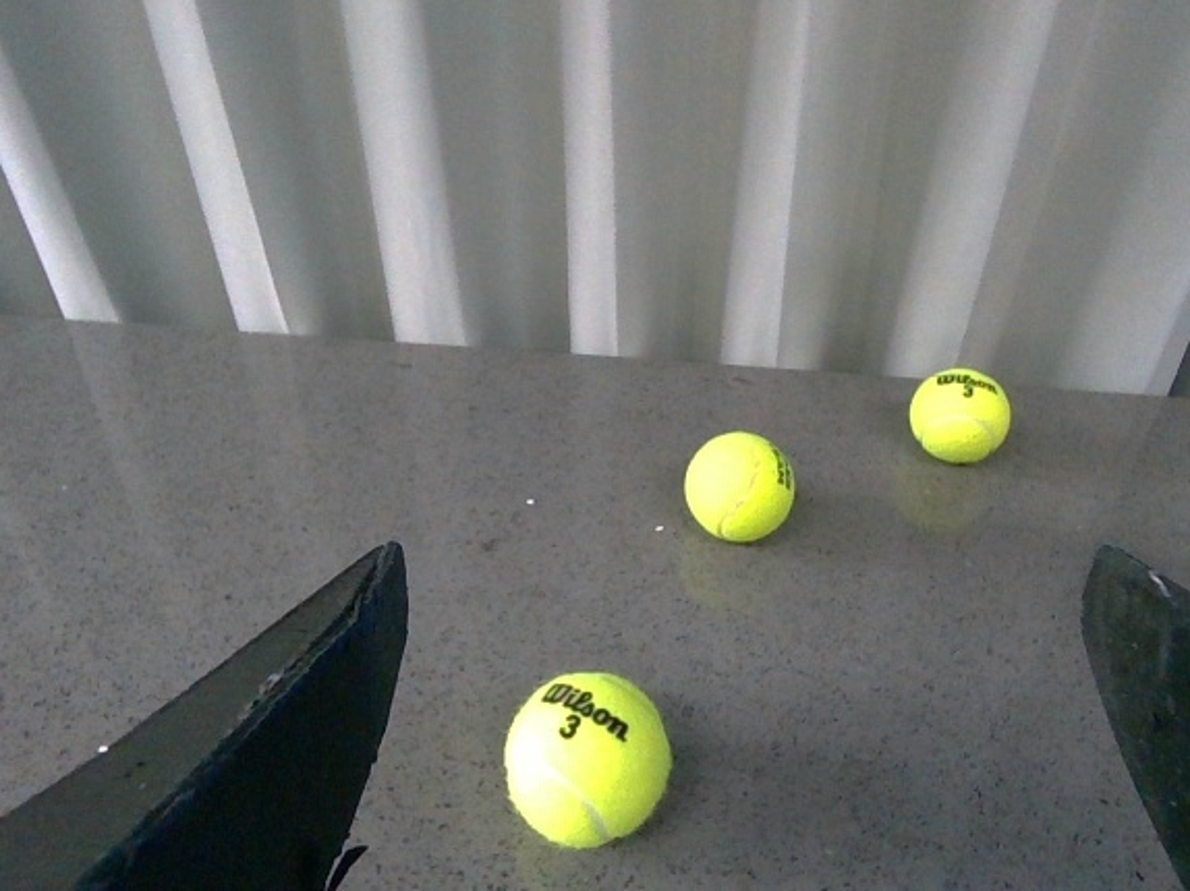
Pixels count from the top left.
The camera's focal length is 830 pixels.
gripper opening for the plain yellow ball at (x=960, y=413): 68 mm
distance from camera to the plain yellow ball at (x=960, y=413): 578 mm
